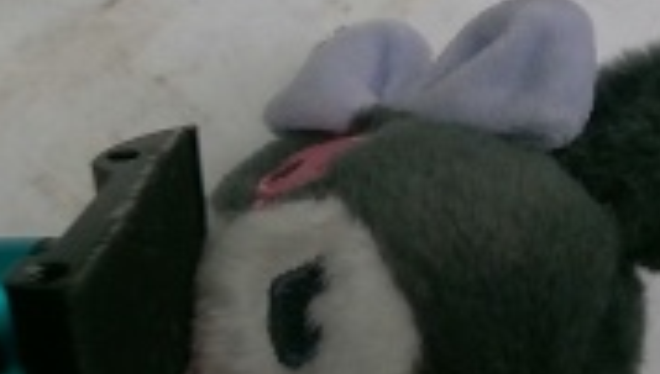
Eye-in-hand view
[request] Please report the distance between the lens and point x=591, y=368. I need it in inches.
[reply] About 3.6 inches.
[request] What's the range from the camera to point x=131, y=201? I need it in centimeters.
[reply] About 8.7 centimeters.
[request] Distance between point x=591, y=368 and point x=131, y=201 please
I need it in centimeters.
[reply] About 5.6 centimeters.
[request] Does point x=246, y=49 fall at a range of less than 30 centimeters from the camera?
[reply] Yep.
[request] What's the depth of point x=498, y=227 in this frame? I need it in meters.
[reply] About 0.091 meters.
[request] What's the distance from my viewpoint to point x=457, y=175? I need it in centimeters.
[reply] About 9.5 centimeters.
